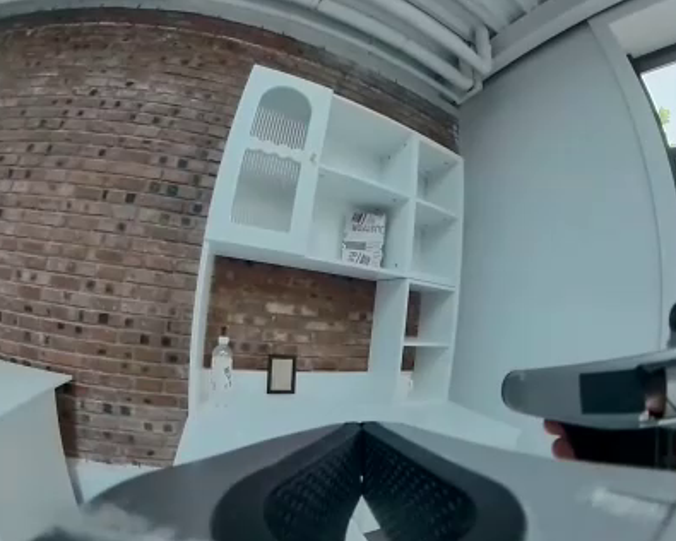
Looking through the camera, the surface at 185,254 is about 93 centimeters away.
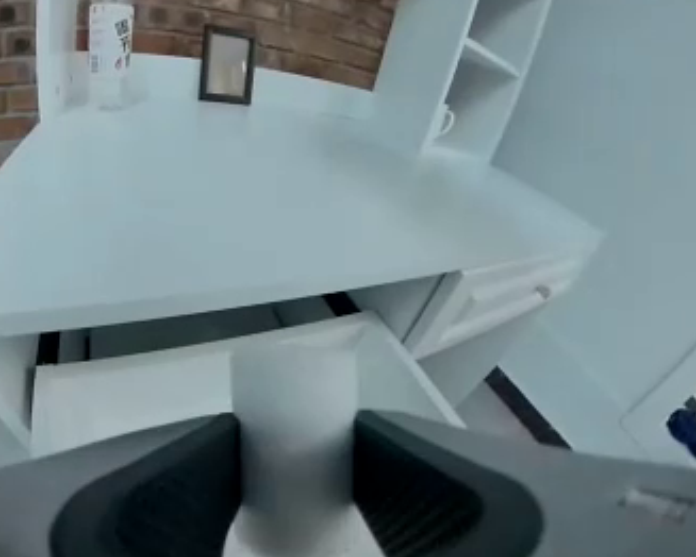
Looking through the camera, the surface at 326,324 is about 34 centimeters away.
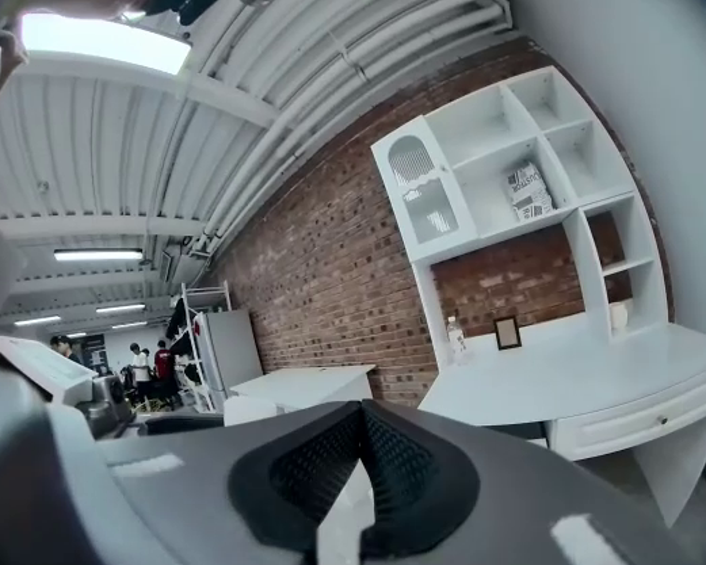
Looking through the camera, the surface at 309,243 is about 168 centimeters away.
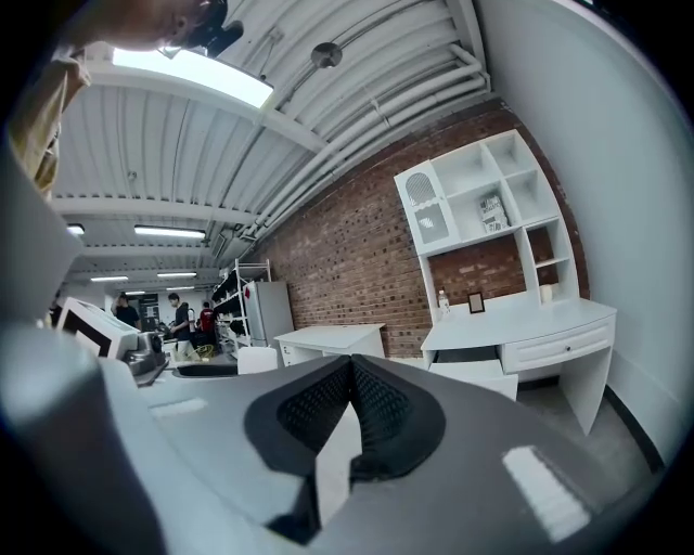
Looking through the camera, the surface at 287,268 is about 258 centimeters away.
